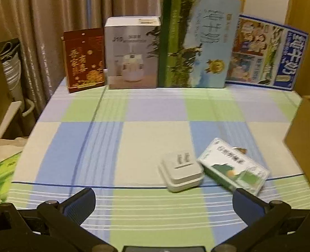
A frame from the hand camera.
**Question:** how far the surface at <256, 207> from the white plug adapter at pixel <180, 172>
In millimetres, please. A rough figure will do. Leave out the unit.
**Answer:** 221

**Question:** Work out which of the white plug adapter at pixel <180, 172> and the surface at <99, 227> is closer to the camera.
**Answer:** surface at <99, 227>

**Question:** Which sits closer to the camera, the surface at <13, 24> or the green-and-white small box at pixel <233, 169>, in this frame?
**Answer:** green-and-white small box at pixel <233, 169>

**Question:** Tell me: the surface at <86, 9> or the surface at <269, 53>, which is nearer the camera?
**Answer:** surface at <269, 53>

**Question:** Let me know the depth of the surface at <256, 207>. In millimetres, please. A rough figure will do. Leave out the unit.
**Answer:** 98

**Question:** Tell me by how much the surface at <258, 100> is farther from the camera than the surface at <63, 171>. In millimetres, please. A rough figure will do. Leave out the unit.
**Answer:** 221

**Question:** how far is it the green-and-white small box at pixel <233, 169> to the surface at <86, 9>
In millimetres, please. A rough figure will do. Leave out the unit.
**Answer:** 1299

